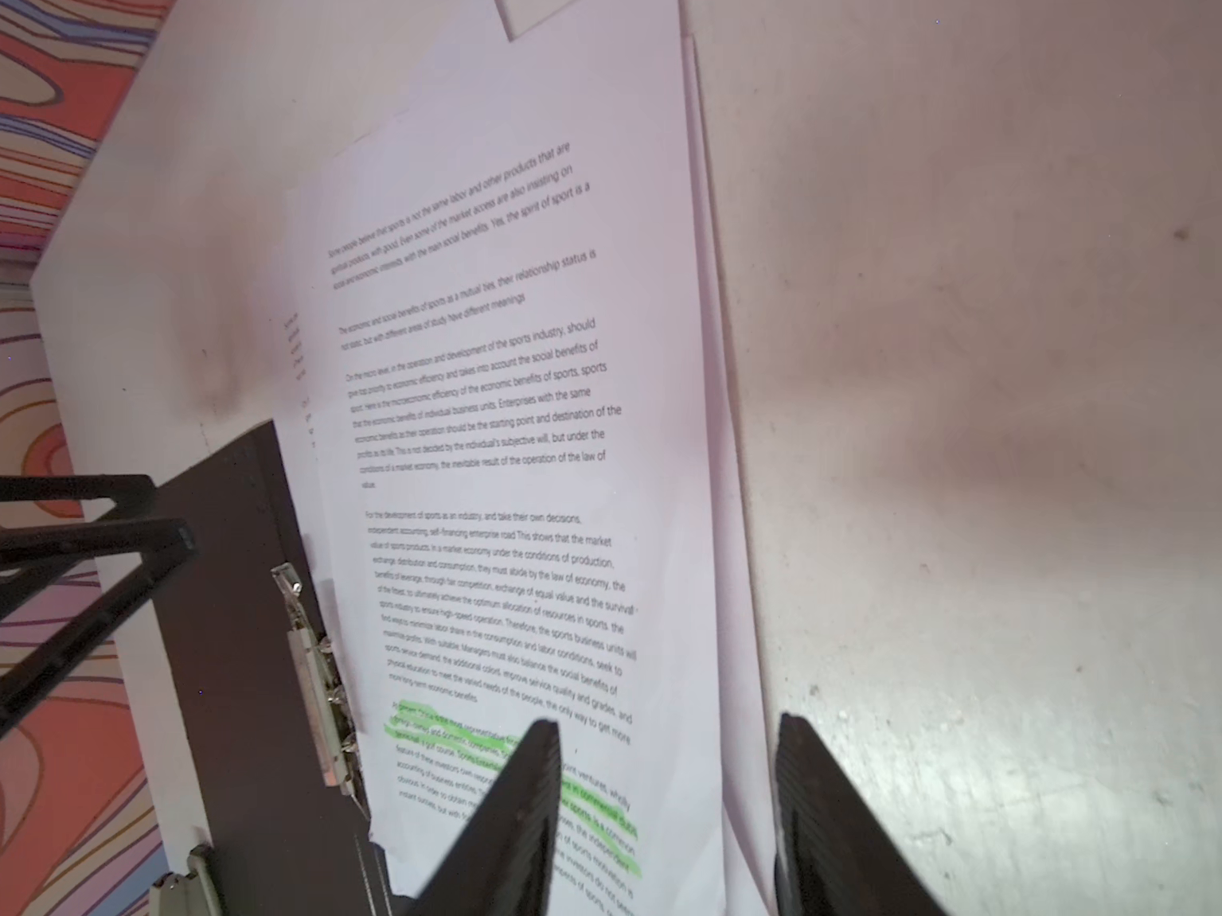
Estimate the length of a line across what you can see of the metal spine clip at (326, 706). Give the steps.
Physical size ~ 12.0 cm
Edges: (291, 565), (350, 798)
Size in the image = sqrt((350 - 291)**2 + (798 - 565)**2) = 240 px
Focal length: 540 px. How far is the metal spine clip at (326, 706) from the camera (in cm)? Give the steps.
Depth = focal length * physical size / size in the image = 540 * 12.0 / 240 = 27.0 cm
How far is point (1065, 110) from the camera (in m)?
0.104
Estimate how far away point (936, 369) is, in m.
0.121
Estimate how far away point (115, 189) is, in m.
0.362
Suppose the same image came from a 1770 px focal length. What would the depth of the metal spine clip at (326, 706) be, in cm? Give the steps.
Depth = focal length * physical size / size in the image = 1770 * 12.0 / 240 = 88.5 cm
